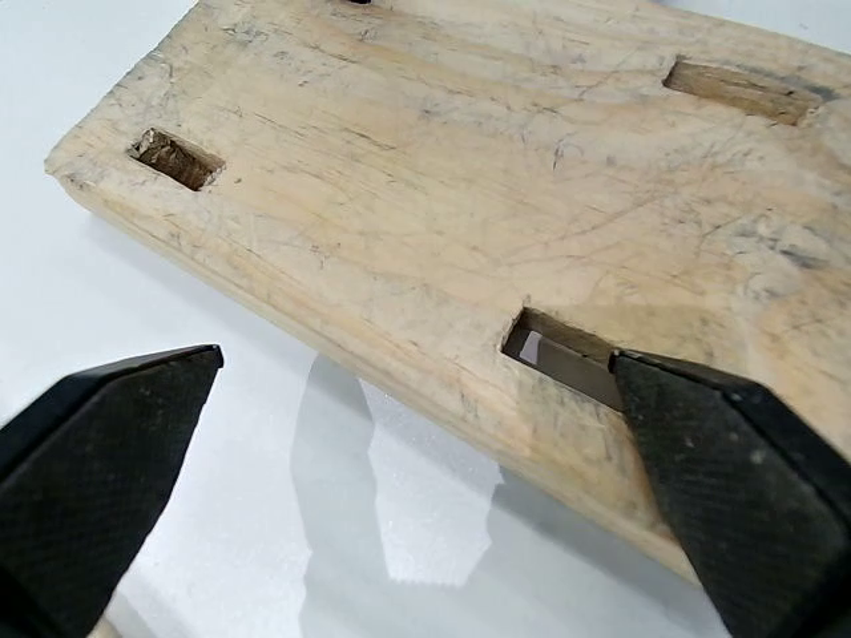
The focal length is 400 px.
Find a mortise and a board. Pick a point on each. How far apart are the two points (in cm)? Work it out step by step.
Mortise: at (754, 93), depth: about 11.4 cm
Board: at (396, 173), depth: about 11.5 cm
Gap across the image: about 10.5 cm
Depth gap = 11.5 - 11.4 = 0.1 cm
Straight-line distance = sqrt(gap across the image^2 + depth gap^2) = sqrt(10.5^2 + 0.1^2) = 10.5 cm
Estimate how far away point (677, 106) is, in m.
0.11
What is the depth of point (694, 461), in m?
0.07
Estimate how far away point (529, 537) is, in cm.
10.5
